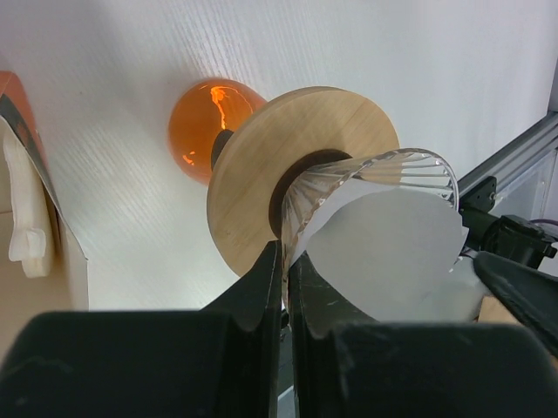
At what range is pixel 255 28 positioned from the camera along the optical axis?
27.3 centimetres

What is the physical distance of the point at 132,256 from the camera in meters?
0.296

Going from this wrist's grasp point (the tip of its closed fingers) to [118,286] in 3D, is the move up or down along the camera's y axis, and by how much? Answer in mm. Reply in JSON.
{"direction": "down", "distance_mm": 49}

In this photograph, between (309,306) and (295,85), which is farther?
(295,85)

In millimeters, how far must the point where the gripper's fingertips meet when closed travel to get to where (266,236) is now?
26

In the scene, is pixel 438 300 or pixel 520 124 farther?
pixel 438 300

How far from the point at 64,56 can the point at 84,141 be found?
2.21 inches

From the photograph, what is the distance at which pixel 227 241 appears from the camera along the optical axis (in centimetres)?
16.7

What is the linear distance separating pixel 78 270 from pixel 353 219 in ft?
0.423

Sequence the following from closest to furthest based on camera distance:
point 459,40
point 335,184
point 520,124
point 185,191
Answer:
point 335,184 → point 185,191 → point 459,40 → point 520,124

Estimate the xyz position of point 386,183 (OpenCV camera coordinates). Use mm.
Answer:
(43, -11, 142)

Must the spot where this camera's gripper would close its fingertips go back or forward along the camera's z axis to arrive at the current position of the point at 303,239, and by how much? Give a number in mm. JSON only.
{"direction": "back", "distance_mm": 31}

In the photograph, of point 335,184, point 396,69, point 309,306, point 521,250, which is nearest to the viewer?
point 309,306

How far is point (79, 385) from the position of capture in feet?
0.099

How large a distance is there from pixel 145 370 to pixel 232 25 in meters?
0.282

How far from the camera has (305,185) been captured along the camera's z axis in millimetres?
144

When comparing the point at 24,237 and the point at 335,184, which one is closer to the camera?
the point at 335,184

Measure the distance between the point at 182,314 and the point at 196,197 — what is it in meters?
0.281

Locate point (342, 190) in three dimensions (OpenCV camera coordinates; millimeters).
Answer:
(21, -7, 123)

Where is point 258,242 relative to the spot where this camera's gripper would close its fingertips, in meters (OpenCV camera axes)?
(-0.014, -0.002, 0.024)

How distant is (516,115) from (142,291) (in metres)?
0.605

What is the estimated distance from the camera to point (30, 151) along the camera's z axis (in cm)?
13.7

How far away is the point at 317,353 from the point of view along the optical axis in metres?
0.046

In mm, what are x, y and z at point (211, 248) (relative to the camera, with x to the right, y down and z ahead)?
(-71, 39, 336)

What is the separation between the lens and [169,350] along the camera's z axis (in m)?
0.032

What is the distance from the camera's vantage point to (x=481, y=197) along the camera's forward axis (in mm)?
568

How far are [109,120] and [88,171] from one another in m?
0.042
